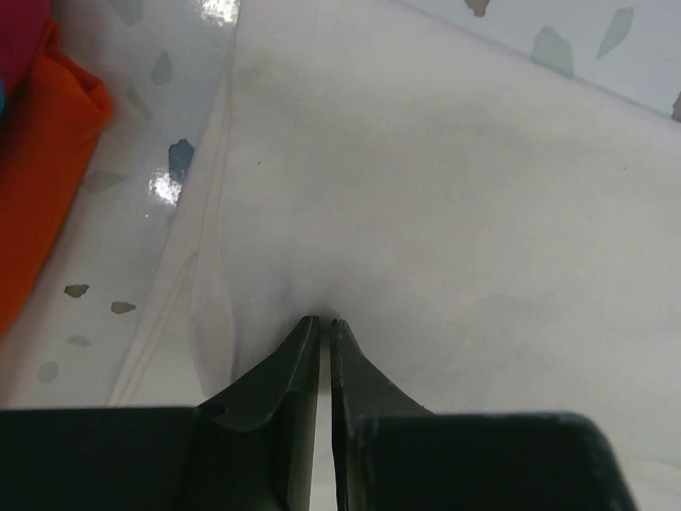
the orange-red shirt at (43,160) observed depth: 11 centimeters
the white cloth at (447,192) / the orange-red shirt at (43,160) distance: 12 centimeters
the white cloth at (447,192) depth value: 14 centimeters
the point at (657,177) / the point at (67,249) distance: 20 centimeters
